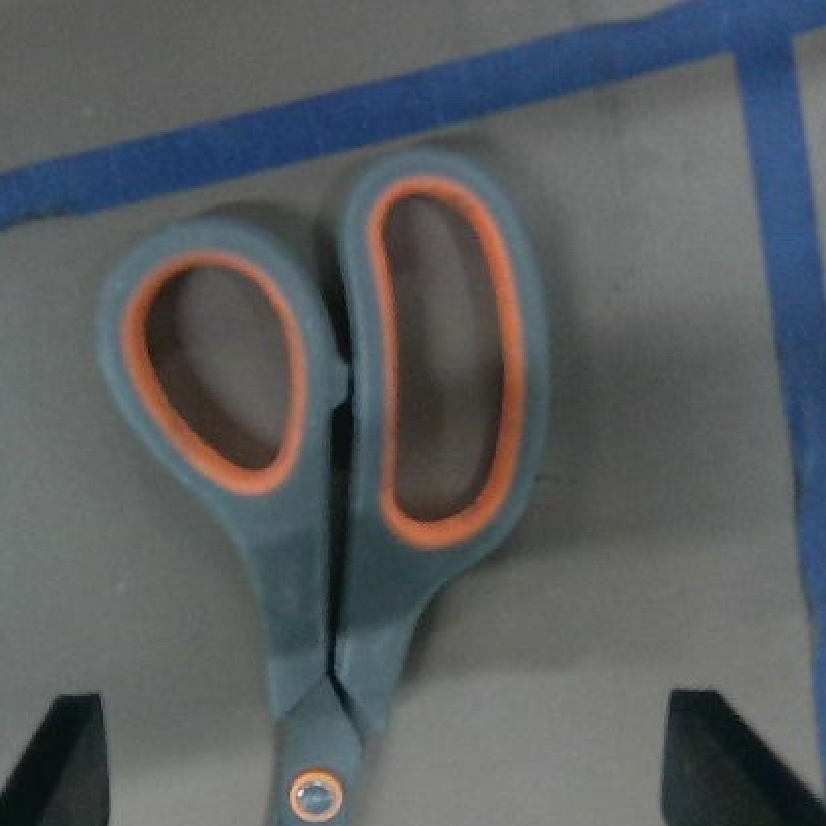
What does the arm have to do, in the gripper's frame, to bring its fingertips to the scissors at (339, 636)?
Left 0.8 cm, up 0.5 cm and forward 2.1 cm

